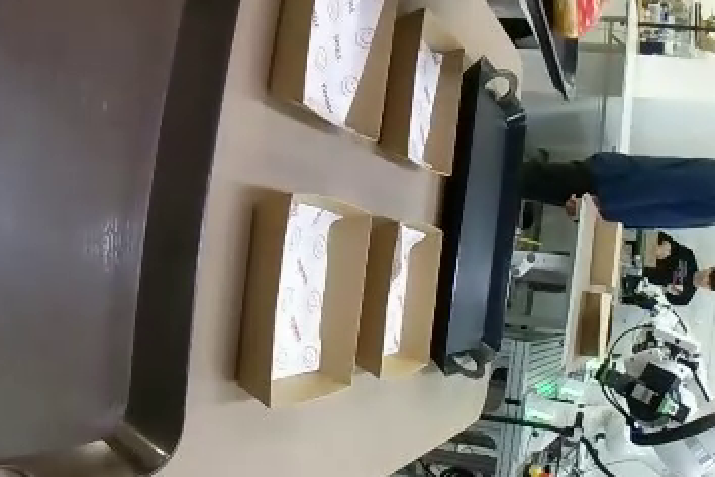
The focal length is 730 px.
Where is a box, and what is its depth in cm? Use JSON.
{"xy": [350, 231], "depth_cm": 59.1}
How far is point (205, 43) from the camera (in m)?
0.373
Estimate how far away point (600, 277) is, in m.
2.756
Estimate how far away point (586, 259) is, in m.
2.705
